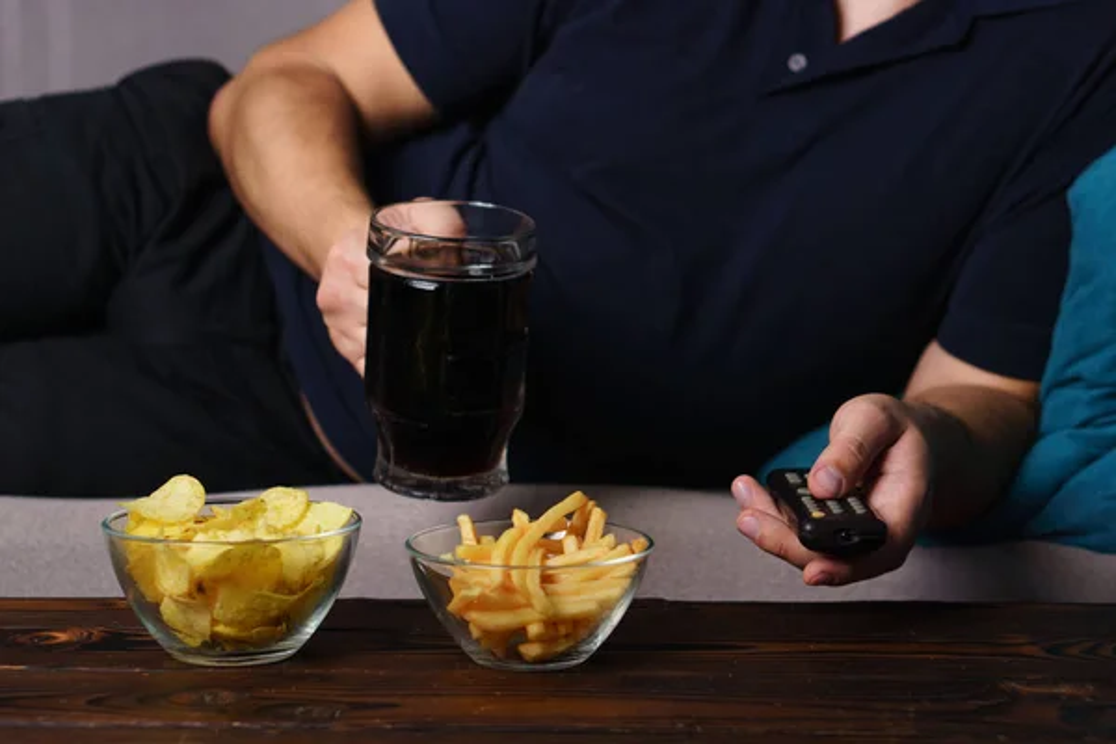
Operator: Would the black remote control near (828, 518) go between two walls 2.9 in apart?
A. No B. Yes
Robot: B. Yes
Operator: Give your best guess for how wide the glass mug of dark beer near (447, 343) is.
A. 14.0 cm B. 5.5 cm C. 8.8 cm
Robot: C. 8.8 cm
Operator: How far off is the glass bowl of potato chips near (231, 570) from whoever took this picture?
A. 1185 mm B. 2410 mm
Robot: A. 1185 mm
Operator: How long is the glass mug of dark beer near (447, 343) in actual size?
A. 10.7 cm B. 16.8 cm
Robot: B. 16.8 cm
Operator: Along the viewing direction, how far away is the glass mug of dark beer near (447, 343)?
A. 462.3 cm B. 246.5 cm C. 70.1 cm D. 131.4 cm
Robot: D. 131.4 cm
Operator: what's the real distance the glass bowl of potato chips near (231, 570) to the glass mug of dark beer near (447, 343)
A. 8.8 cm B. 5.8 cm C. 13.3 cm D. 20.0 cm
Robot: D. 20.0 cm
